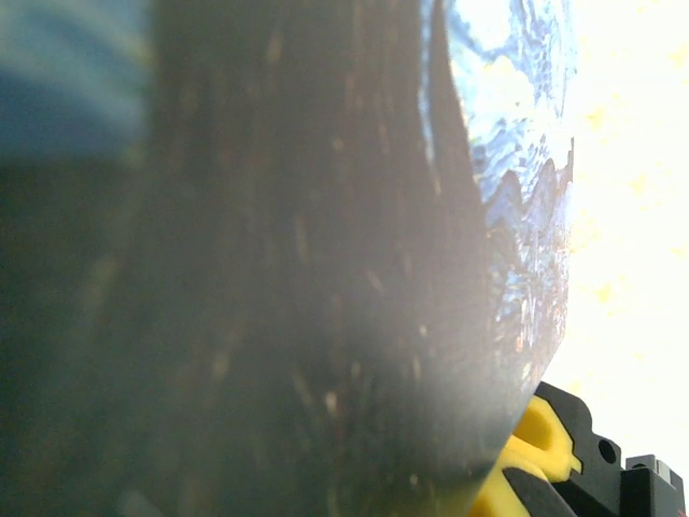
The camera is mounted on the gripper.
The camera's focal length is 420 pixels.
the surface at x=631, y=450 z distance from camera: 544 mm
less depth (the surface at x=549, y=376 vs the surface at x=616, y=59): the surface at x=616, y=59
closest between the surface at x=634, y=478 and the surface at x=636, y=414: the surface at x=634, y=478
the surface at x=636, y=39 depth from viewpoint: 478 mm
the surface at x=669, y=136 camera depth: 476 mm
